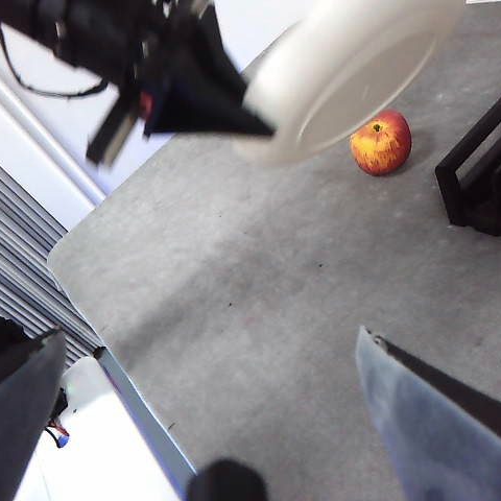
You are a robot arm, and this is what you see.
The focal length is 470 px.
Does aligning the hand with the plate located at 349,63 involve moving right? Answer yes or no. Yes.
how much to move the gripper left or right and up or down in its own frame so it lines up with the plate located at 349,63 Right: 81 millimeters, up: 74 millimeters.
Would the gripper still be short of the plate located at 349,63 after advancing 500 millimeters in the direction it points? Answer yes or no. No.
